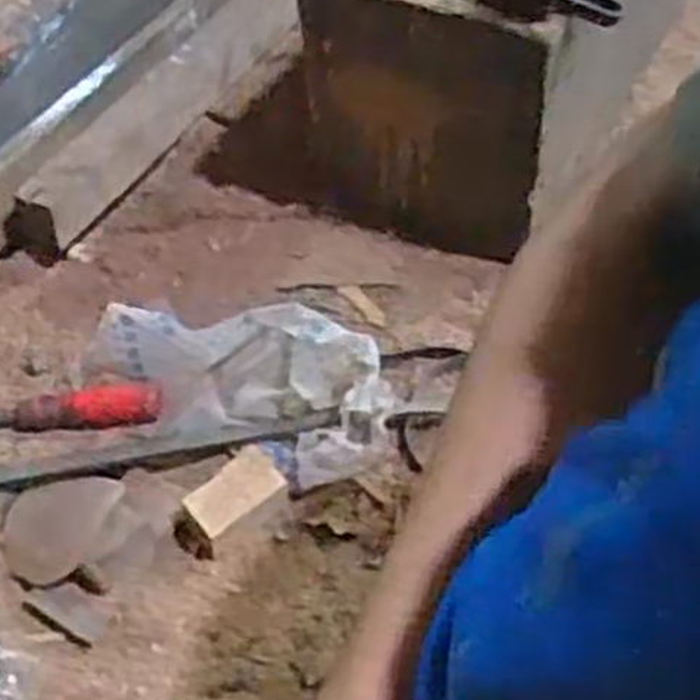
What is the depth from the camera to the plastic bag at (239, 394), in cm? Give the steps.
Opposite edges: (97, 324), (389, 442)
Actual span across the view ≈ 20.6 cm
Apparent span = sqrt((389 - 97)^2 + (442 - 324)^2) = 315 px
Focal length ≈ 1080 px
Depth = focal length * actual span / apparent span = 1080 * 20.6 / 315 = 70.6 cm
